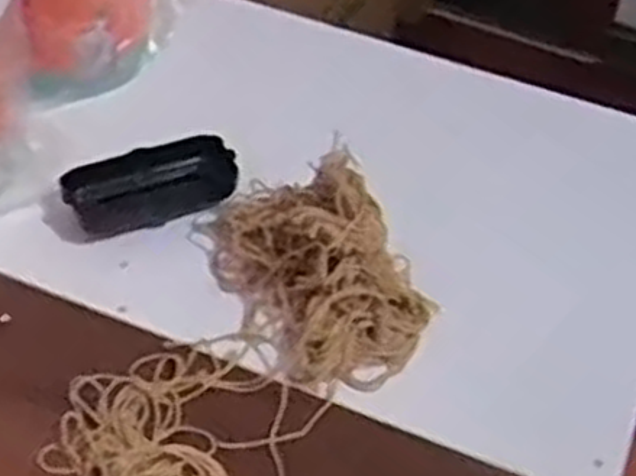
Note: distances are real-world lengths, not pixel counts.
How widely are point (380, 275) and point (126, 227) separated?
17.5cm

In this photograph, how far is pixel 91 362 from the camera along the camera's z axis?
59.0 cm

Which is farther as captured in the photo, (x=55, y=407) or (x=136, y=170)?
(x=136, y=170)

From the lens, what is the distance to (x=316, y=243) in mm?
591

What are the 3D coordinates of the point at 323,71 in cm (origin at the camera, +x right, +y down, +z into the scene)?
(0.5, -14.6, 92.3)

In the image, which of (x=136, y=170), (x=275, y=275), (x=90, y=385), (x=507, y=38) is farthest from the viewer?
(x=507, y=38)

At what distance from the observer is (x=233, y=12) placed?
2.922 feet

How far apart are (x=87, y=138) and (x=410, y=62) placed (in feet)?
0.913

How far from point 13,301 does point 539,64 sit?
1977 millimetres

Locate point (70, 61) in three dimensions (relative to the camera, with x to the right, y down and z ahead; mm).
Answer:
(-174, -124, 737)

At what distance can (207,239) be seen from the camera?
2.183 feet

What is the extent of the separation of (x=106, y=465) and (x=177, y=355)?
0.304 ft

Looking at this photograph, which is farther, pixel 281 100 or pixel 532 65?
pixel 532 65

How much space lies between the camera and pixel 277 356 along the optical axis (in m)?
0.599

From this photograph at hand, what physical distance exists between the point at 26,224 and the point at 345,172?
0.210m

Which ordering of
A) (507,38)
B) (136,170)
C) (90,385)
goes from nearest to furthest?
(90,385), (136,170), (507,38)

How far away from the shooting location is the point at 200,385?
576 mm

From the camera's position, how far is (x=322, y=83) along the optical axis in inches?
37.06

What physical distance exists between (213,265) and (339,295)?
97 mm

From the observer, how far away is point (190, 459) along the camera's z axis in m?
0.528

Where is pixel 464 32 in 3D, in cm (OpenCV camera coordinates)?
(34.2, -48.0, 245.8)

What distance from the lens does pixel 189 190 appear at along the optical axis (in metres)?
0.678
